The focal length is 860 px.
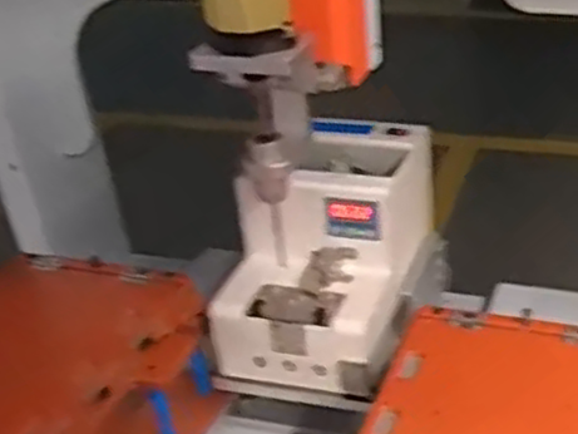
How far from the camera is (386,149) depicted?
72.6 centimetres

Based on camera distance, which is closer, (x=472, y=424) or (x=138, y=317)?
(x=472, y=424)

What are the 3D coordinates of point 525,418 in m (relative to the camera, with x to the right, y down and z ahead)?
(0.151, 0.128, 0.526)

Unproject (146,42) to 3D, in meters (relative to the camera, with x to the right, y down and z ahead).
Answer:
(-0.123, -0.151, 0.805)

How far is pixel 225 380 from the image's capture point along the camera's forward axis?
2.328ft

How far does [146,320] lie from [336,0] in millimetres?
274

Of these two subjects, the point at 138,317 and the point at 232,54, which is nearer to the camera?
the point at 232,54

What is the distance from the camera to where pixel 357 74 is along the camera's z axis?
0.613m

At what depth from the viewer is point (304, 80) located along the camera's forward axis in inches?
22.44

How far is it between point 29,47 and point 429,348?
0.468 metres

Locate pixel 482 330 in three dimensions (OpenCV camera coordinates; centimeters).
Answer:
(13.8, 8.1, 60.0)

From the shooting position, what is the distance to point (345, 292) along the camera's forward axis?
0.683m

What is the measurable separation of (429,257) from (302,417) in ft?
0.648

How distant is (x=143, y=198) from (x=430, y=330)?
1.466 ft

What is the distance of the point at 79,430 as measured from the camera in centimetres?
59.0

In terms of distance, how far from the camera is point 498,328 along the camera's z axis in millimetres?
600

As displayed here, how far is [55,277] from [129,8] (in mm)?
238

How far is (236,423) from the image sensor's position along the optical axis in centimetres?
77.5

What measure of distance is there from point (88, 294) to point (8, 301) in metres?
0.059

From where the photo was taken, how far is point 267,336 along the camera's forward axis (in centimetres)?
66.6
